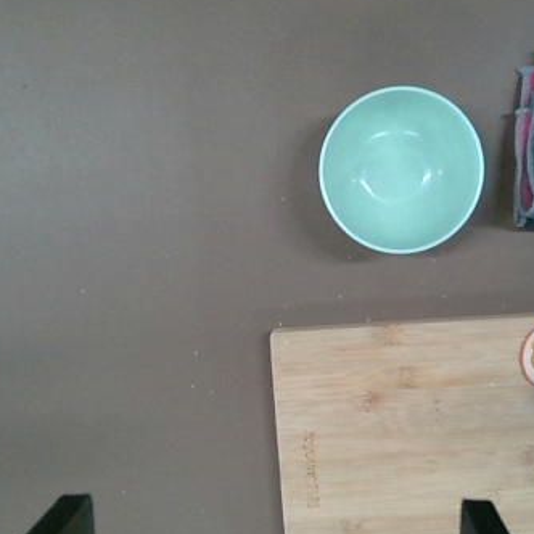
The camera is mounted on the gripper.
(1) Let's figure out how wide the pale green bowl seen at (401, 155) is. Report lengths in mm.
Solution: 119 millimeters
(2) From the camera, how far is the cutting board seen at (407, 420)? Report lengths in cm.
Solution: 51.8 centimeters
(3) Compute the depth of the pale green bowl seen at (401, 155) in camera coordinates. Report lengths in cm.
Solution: 48.9 centimeters
